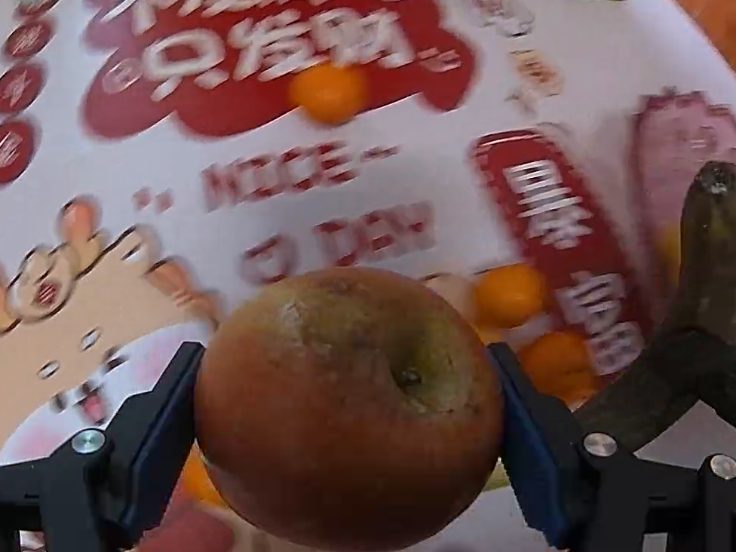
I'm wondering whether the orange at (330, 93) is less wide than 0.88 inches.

No.

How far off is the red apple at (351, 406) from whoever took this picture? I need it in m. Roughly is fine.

0.07 meters.

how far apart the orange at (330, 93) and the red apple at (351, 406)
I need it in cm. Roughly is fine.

24 centimeters.

